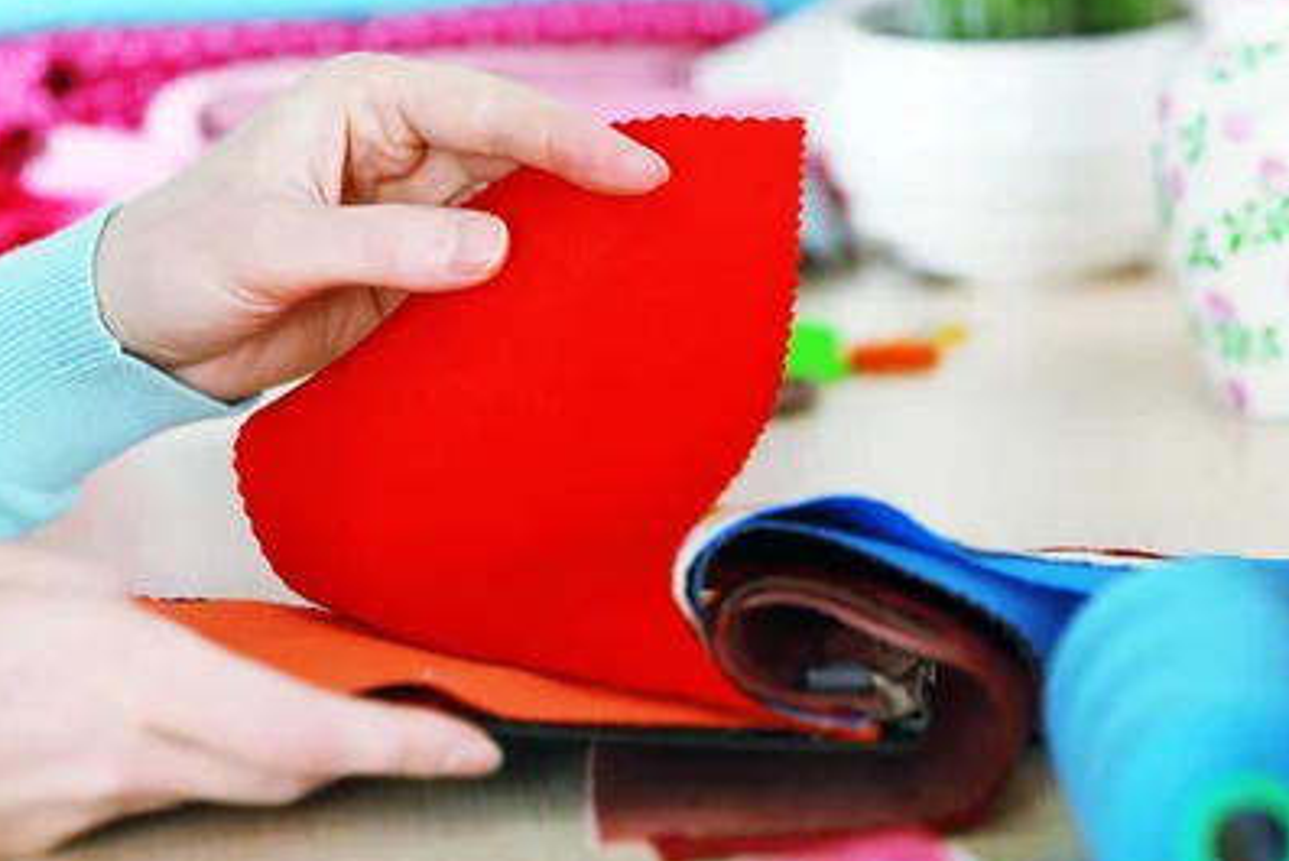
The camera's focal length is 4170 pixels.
How far does the orange fabric piece at (423, 670) lie from the point of view of this shot in centimeters? A rough figure will do.
115cm
